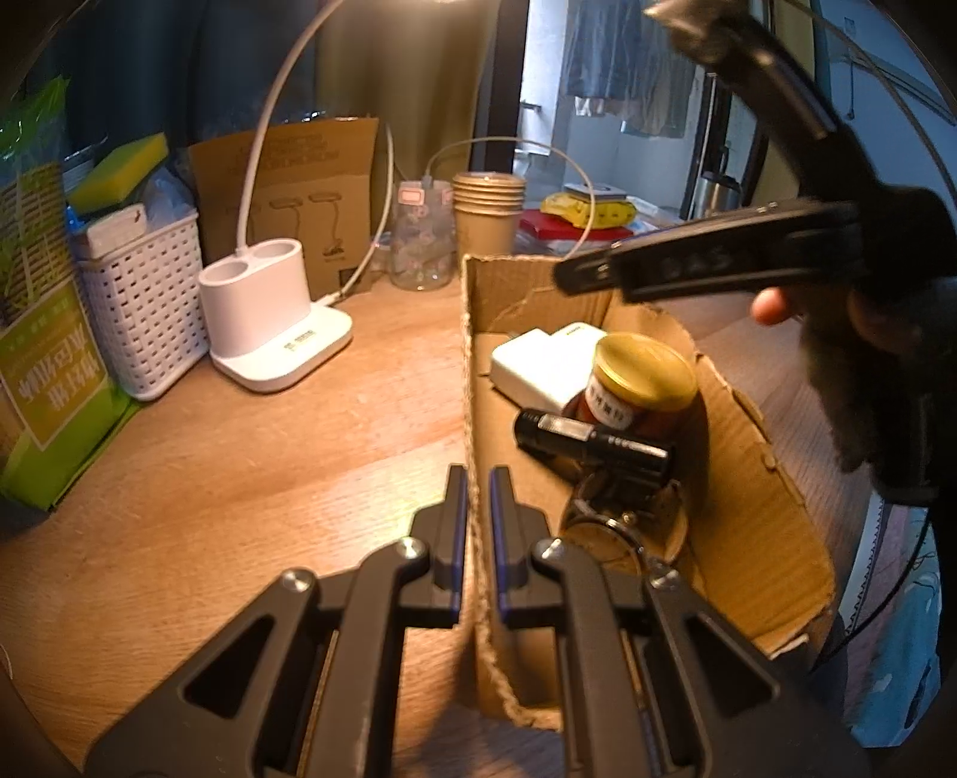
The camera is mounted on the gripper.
Robot gripper fingers open to 4 centimetres: is the black cylindrical tube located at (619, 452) too wide to fit between them?
Answer: nope
To get the round yellow lid to the horizontal middle of the wrist-camera image, which way does it need to be moved sideways?
Answer: left
